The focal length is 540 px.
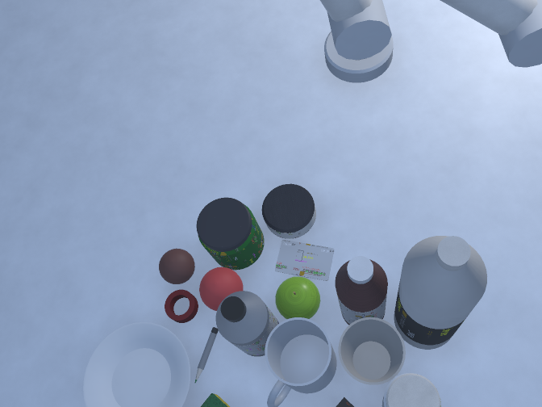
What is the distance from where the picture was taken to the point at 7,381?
859 mm

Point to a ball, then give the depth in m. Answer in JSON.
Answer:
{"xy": [177, 266], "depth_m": 0.830}

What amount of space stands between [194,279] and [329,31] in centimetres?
52.9

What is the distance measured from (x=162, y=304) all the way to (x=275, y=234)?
212 mm

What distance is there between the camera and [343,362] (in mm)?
692

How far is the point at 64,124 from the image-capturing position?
3.432 ft

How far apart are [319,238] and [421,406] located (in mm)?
315

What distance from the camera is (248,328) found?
0.690 meters

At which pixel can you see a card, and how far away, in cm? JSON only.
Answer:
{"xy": [305, 260], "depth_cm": 85.5}

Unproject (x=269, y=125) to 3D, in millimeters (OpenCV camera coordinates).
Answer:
(-2, -139, 967)

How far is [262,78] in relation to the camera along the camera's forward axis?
39.79 inches

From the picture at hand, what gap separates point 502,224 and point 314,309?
32.0 centimetres

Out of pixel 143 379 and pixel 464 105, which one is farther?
pixel 464 105

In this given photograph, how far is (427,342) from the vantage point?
2.365 feet

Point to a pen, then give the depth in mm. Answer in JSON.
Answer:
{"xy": [206, 352], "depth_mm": 814}

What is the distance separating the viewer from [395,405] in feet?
2.066

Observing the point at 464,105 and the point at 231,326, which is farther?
the point at 464,105

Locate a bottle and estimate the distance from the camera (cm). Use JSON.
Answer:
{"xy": [438, 290], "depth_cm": 54.4}

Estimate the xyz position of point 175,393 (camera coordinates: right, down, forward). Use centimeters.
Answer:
(-14.0, 27.9, 79.6)

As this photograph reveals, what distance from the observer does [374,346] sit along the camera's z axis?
782 mm
